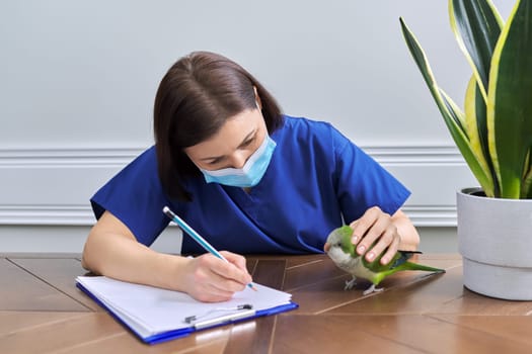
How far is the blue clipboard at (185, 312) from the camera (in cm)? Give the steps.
Opposite edges: (86, 295), (298, 305)
Real size ≈ 25.5 cm
Size in the image = √((298 − 86)² + (305 − 295)²) = 212 px
Focal length ≈ 600 px
Distance from the camera = focal length × real size ÷ size in the image = 600 × 25.5 ÷ 212 = 72.2 cm
